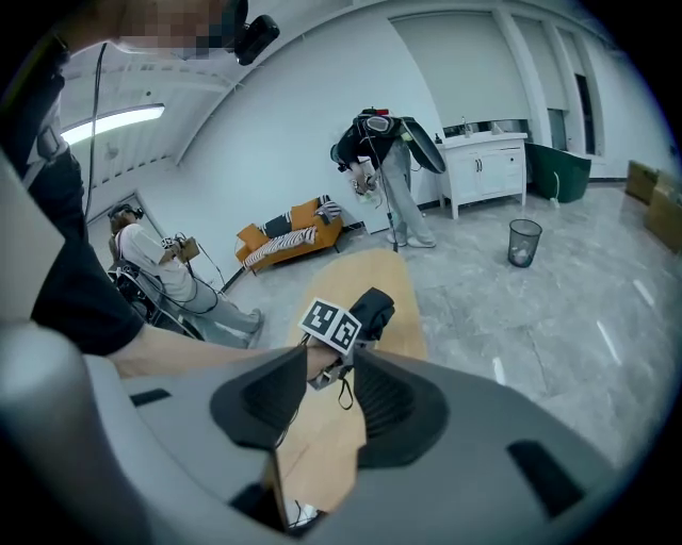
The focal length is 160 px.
1. How far is the walls seen at <278, 139> from where the picture was taken?
1: 22.2 feet
2: 5.3 feet
3: 10.9 feet
4: 45.5 feet
2
2. Say which is more distant from the camera: point <353, 190> or point <355, 323>.
1: point <355, 323>
2: point <353, 190>
2
3. Point <357, 293> — depth?
1: 0.7 feet
2: 1.5 feet
3: 1.0 feet
4: 2.1 feet
4
4. Need to know the nearer one: point <211, 228> or point <247, 324>.
1: point <247, 324>
2: point <211, 228>
1
5. Estimate the real-world distance between point <238, 149> and the walls seen at <278, 139>.
1: 1.1 feet
2: 8.9 feet
3: 2.2 feet
4: 4.4 feet
3
6. Please give distance of point <211, 228> from point <360, 241>.
1: 9.0 feet
2: 33.0 feet
3: 17.3 feet
4: 63.1 feet
1
7. How far away does point <360, 241> sit from the point where this was shot?
1: 11.7 feet
2: 6.2 feet
3: 3.2 feet
2
